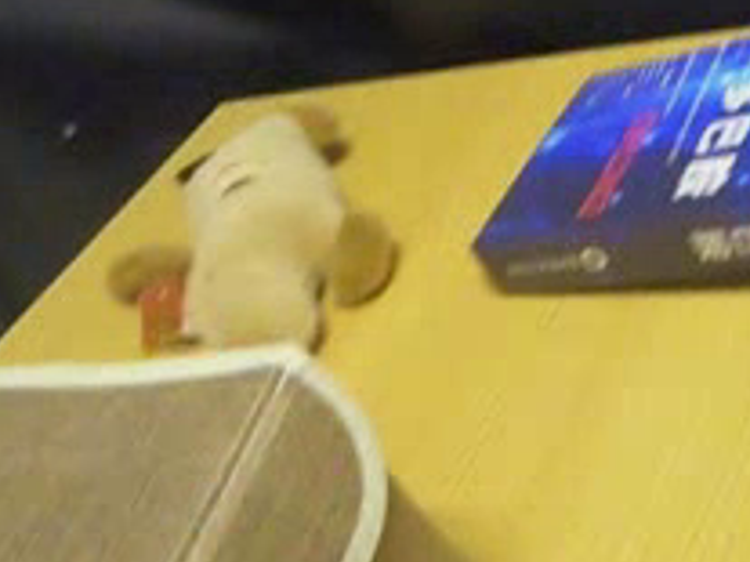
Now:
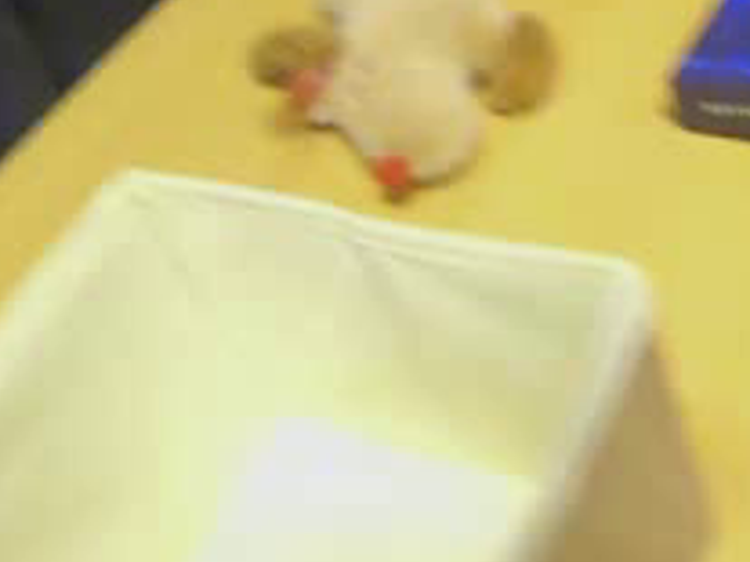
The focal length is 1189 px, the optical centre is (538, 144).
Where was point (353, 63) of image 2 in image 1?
[200, 275]
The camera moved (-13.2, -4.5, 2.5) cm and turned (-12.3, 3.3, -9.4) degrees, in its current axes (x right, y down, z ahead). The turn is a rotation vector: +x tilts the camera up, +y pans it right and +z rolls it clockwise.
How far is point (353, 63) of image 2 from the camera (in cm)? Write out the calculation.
In image 1: (200, 275)
Lens distortion: too large to triangulate
Estimated depth ≈ 61.3 cm
